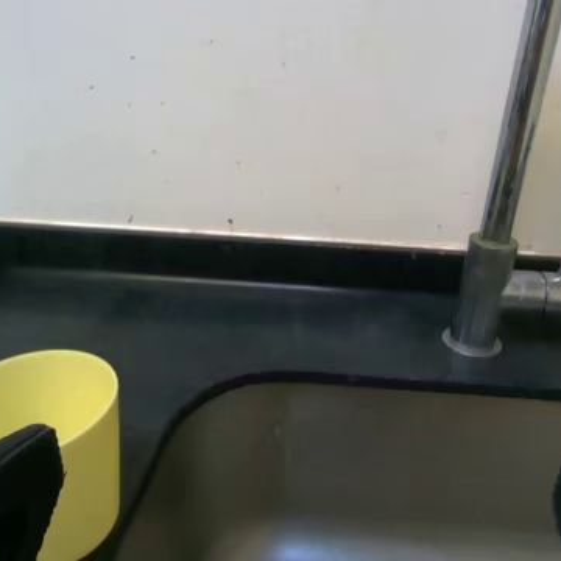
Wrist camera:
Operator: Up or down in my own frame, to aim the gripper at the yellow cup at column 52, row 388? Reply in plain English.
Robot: In the tool frame, the vertical direction toward the yellow cup at column 52, row 388 is down.
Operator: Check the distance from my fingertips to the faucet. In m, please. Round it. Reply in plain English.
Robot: The faucet lies roughly 0.33 m from the fingertips.
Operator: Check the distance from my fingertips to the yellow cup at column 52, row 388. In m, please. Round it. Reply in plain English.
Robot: The yellow cup at column 52, row 388 lies roughly 0.21 m from the fingertips.
